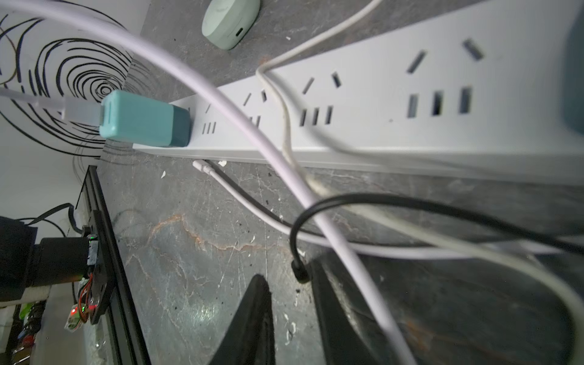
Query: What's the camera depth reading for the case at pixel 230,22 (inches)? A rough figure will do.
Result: 7 in
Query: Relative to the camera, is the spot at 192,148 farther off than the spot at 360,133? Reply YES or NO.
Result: YES
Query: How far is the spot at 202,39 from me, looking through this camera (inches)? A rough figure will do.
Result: 10 in
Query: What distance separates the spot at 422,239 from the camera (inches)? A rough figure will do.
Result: 3 in
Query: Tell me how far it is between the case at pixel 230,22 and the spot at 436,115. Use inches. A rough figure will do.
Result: 7 in
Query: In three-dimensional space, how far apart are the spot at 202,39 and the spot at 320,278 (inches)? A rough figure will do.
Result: 12 in
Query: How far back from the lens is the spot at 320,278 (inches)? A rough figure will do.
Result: 3 in
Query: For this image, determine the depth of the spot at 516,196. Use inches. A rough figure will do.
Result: 3 in
